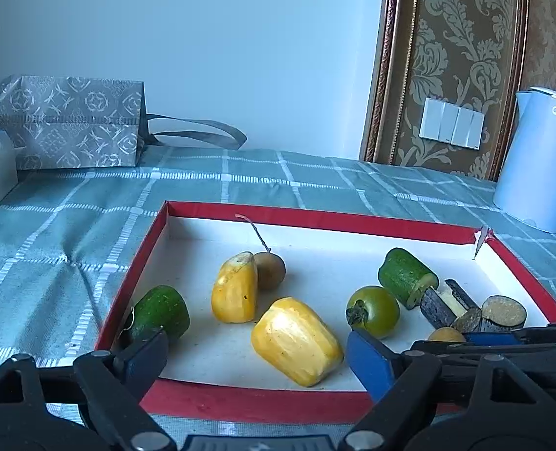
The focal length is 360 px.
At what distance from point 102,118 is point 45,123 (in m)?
0.082

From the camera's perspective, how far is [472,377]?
0.084 meters

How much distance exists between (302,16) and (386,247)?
1.805 feet

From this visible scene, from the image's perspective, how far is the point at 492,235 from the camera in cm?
32.8

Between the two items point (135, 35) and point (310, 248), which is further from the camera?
point (135, 35)

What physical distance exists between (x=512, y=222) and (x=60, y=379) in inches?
24.04

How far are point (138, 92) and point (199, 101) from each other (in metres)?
0.290

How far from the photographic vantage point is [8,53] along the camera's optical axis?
0.575 metres

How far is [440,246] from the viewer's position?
338 mm

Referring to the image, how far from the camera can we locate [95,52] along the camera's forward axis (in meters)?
0.625

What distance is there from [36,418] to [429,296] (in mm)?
239

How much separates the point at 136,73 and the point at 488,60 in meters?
0.777

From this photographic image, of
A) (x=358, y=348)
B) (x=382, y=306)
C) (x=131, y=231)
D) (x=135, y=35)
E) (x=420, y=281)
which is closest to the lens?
(x=358, y=348)

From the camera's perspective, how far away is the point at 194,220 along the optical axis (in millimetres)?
306

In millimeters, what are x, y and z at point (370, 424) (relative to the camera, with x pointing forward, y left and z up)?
(64, -19, -40)

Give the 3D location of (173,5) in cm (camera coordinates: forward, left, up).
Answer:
(61.4, 20.0, 44.3)

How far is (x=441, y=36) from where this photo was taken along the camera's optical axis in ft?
2.131

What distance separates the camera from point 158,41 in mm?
640

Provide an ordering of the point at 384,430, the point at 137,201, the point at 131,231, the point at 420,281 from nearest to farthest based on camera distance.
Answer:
the point at 384,430 → the point at 420,281 → the point at 131,231 → the point at 137,201

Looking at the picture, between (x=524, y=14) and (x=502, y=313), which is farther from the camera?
(x=524, y=14)

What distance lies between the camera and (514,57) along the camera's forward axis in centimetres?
68.1

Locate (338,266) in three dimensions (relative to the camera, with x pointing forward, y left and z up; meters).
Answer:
(0.297, -0.050, -0.033)
